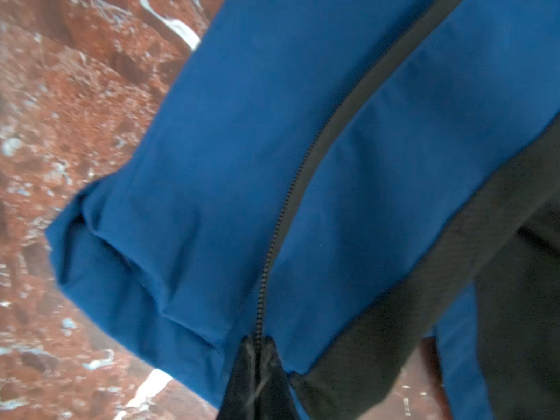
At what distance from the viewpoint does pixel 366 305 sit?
114 millimetres

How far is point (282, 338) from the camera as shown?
0.110 m

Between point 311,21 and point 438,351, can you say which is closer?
point 311,21

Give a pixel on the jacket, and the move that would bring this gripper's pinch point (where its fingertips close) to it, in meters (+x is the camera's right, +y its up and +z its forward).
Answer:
(217, 145), offset (-0.016, 0.078, 0.009)

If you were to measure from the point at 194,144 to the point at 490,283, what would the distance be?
0.569 ft

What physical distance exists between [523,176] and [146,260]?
0.545ft

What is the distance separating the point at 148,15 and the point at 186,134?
2.11 inches

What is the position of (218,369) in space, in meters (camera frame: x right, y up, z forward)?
(-0.032, -0.078, 0.120)

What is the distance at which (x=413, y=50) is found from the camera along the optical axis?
10.9 cm

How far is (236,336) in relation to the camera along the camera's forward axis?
0.113m

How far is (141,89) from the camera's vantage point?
0.334 ft

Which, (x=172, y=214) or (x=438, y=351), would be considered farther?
(x=438, y=351)

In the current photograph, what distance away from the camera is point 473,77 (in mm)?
110

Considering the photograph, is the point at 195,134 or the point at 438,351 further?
the point at 438,351

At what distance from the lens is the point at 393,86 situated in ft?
0.360

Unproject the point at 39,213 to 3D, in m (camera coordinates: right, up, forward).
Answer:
(-0.113, -0.002, 0.098)

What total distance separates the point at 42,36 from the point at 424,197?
17.7 centimetres

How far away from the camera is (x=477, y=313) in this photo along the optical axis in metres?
0.150
